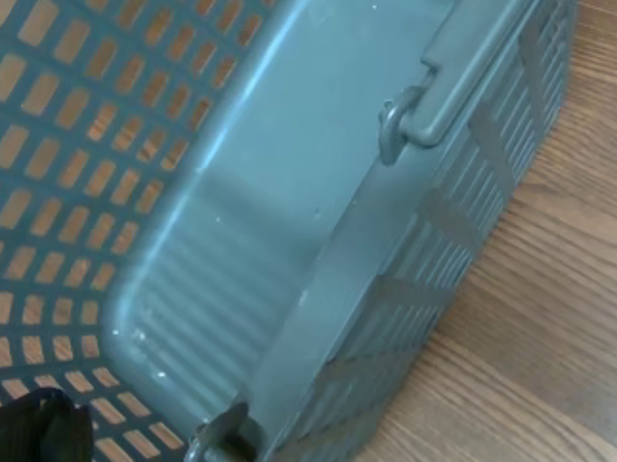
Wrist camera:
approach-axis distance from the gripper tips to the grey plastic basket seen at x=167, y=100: 35.4 centimetres.
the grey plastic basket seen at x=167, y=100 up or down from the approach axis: Down.
